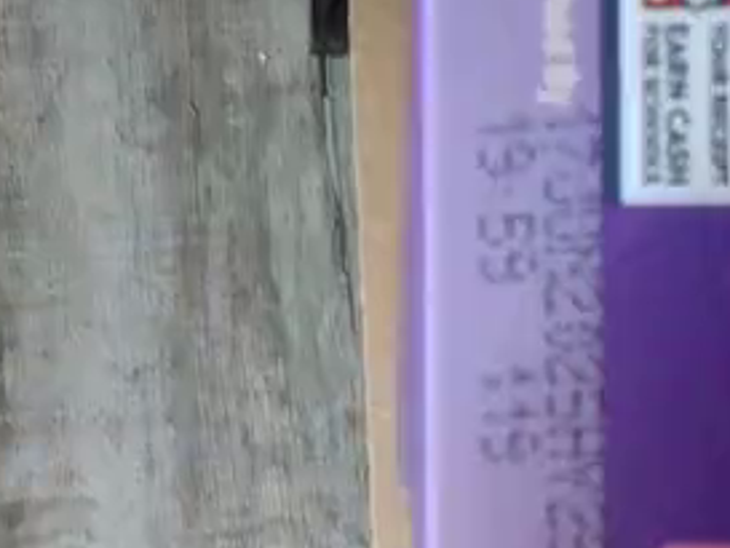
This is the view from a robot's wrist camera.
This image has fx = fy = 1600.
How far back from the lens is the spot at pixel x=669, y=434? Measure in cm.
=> 11.7 cm
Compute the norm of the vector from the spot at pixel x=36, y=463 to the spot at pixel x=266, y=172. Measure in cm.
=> 8.8 cm
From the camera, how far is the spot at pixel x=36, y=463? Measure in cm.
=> 37.7 cm
